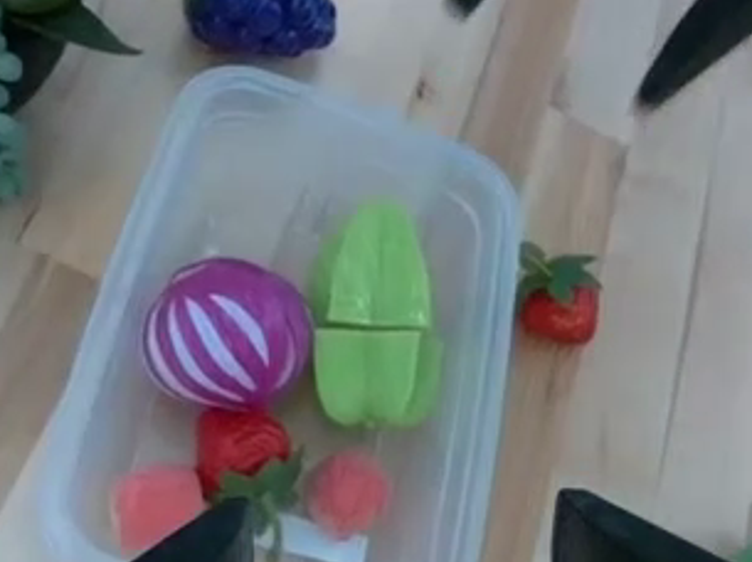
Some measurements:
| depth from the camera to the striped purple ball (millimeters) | 234 |
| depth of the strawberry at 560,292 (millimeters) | 300 |
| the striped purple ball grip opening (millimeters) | 50 |
